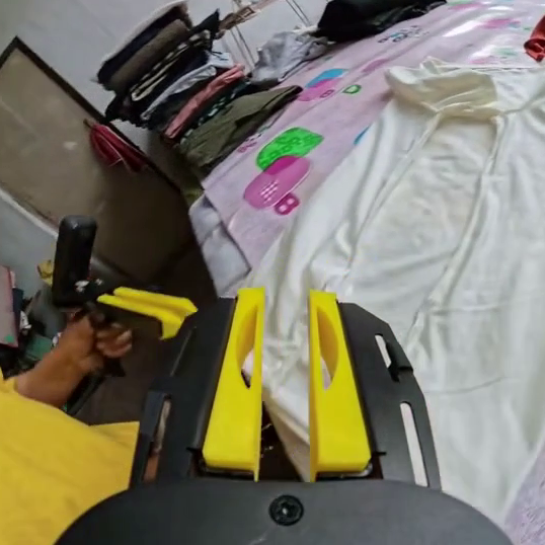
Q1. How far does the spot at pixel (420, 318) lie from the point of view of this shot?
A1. about 20.9 centimetres

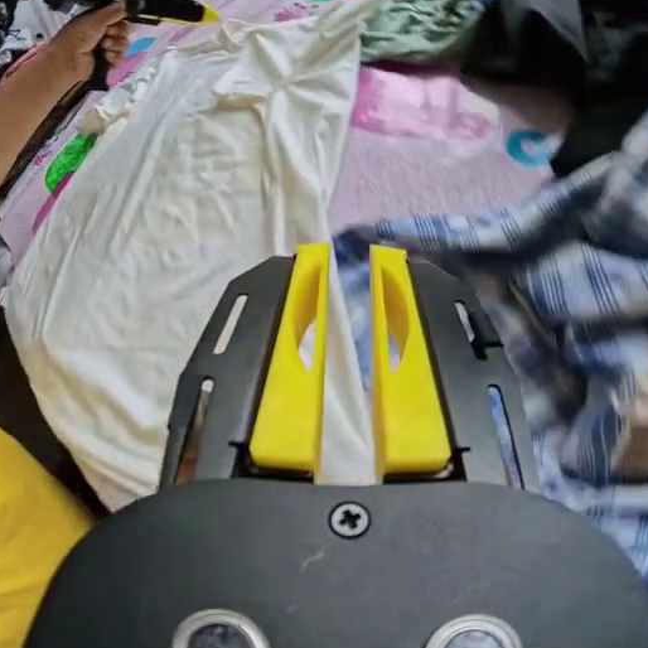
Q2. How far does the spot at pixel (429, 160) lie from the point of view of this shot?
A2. about 27.6 centimetres

